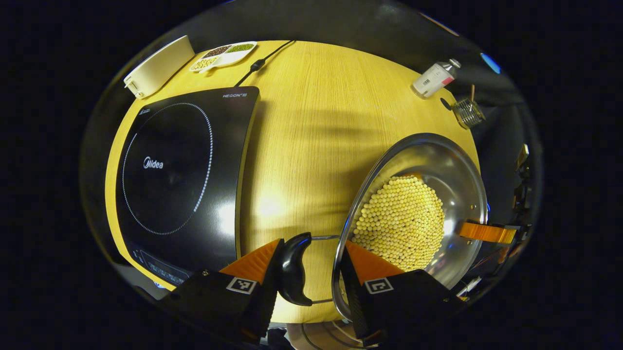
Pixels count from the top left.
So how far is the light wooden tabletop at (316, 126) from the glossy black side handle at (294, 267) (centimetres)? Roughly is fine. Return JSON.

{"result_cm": 21}

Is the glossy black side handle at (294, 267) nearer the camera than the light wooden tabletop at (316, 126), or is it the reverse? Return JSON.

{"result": "glossy black side handle"}

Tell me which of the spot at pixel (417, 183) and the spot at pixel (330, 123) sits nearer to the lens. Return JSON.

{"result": "spot at pixel (417, 183)"}

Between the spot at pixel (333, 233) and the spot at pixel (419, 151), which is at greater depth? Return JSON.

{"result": "spot at pixel (333, 233)"}

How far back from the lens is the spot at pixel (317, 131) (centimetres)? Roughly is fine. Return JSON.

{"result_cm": 22}

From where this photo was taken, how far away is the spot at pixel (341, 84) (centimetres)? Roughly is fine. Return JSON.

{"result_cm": 25}

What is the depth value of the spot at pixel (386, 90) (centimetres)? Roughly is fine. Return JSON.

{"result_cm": 26}

